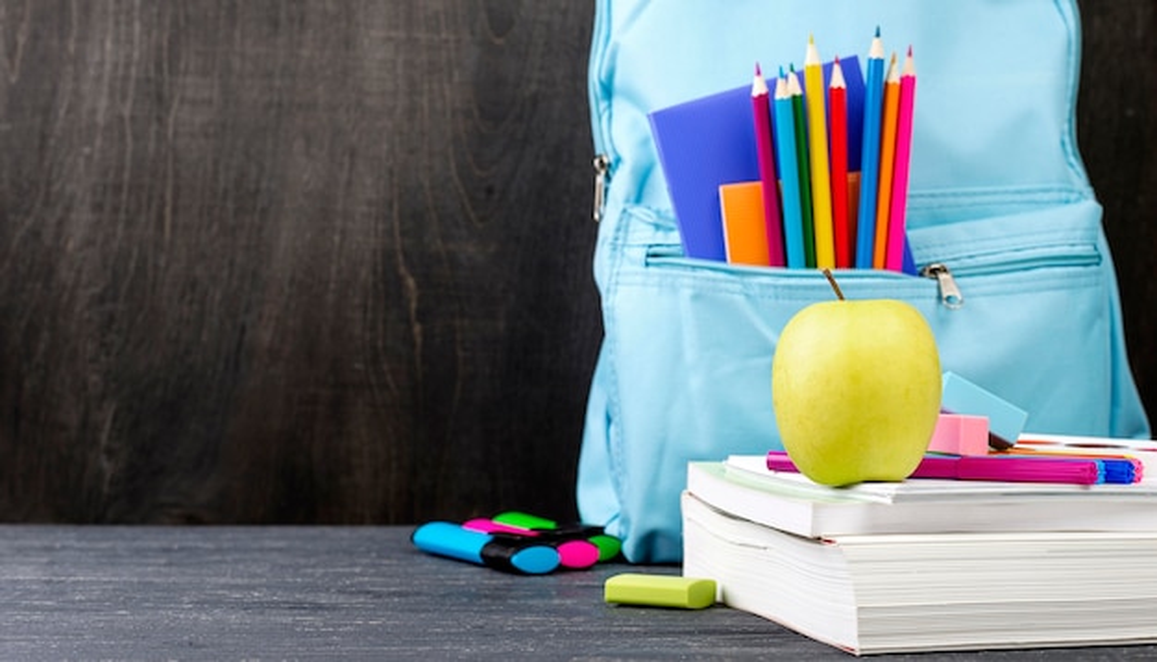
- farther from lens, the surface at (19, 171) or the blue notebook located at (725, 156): surface at (19, 171)
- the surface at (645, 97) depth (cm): 123
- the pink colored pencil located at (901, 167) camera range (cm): 116
